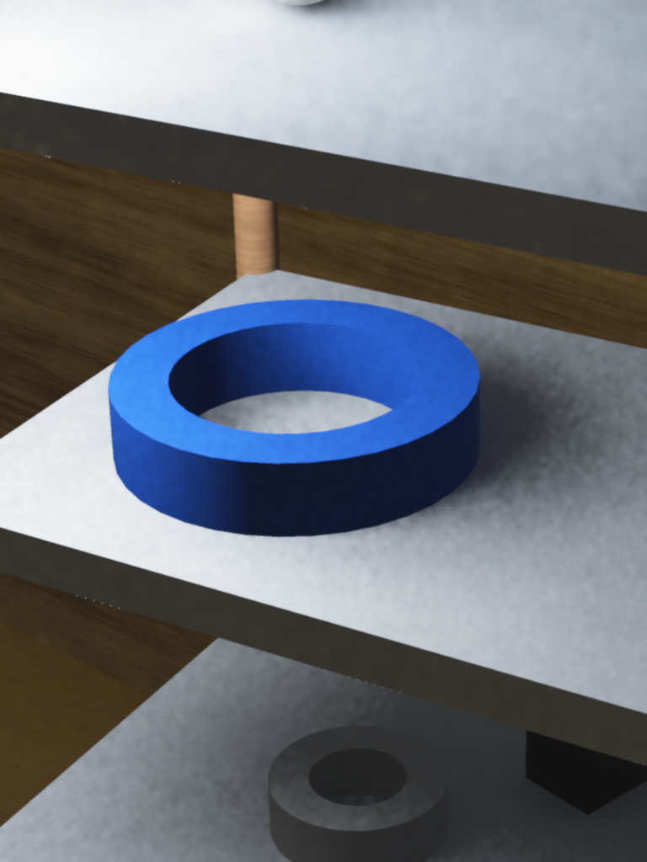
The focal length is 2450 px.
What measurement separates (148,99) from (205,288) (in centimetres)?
93.5

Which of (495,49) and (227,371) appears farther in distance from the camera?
(227,371)

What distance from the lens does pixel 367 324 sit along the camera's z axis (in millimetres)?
772

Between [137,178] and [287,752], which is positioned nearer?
[287,752]

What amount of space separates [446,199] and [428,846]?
275mm

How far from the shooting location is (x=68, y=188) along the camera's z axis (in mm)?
1624

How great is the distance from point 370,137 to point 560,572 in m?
0.145

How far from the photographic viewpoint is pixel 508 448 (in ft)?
2.449

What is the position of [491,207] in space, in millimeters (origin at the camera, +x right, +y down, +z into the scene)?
(40, -53, 579)

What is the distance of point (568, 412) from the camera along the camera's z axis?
76.7 centimetres

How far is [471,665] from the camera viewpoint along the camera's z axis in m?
0.641

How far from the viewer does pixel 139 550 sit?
2.289 ft

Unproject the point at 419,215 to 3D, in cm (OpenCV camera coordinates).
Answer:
(2.3, -5.2, 59.1)

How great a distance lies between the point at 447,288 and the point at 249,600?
2.522 ft

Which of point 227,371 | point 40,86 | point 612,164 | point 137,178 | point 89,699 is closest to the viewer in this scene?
point 612,164

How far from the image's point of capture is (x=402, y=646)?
0.651 metres

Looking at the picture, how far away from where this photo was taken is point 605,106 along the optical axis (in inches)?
24.42

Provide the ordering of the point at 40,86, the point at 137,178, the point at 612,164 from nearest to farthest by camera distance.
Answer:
the point at 612,164 < the point at 40,86 < the point at 137,178

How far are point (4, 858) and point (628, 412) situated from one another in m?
0.247

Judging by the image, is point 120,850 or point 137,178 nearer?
point 120,850

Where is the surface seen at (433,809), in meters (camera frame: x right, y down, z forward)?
(0.035, 0.120, 0.781)

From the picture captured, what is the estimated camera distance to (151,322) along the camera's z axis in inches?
63.69

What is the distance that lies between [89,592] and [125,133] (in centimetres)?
14.5
